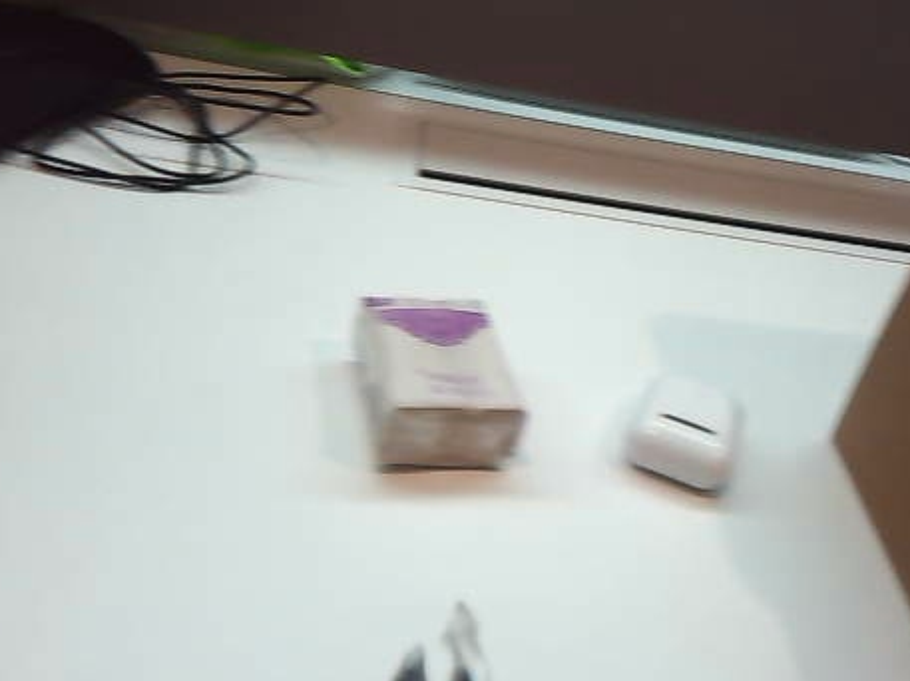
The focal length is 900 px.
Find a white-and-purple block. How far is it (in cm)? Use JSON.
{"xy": [435, 379], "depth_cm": 31.9}
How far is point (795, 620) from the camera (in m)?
0.300
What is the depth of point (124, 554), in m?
0.266
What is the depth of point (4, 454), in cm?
28.9
